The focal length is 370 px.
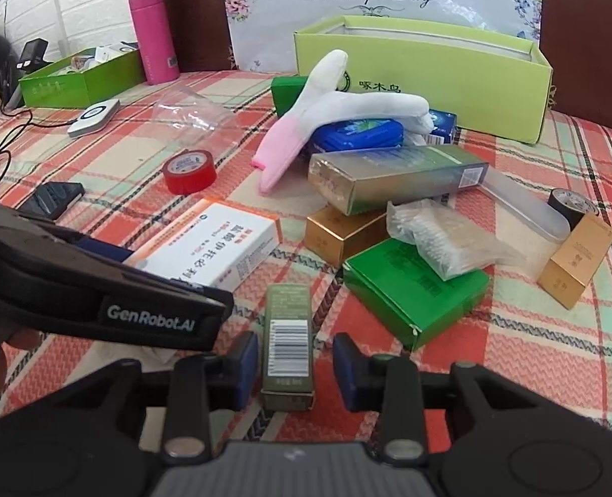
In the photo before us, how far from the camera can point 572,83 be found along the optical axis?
0.385 m

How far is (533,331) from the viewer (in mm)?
182

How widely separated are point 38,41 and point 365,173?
0.905 meters

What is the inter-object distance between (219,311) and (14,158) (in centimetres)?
51.2

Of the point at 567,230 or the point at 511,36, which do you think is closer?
the point at 567,230

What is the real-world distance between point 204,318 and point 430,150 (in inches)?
7.97

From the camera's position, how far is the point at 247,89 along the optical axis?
1.586ft

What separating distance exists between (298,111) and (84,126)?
0.317m

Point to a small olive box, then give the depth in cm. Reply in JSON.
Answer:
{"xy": [289, 341], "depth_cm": 15.9}

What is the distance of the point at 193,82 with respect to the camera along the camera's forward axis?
1.802ft

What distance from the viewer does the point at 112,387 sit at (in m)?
0.072

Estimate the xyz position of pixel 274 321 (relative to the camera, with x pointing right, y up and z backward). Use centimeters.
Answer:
(-1.4, -3.3, -17.0)

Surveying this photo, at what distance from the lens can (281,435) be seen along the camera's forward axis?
0.493 ft

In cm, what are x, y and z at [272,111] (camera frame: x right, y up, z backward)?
(-3.7, 15.9, -41.2)

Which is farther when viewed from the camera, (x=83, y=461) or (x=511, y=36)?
(x=511, y=36)

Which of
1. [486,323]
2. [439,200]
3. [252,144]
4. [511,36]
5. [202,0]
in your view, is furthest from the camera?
[202,0]

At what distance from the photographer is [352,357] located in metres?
0.107

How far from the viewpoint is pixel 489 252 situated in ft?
0.657
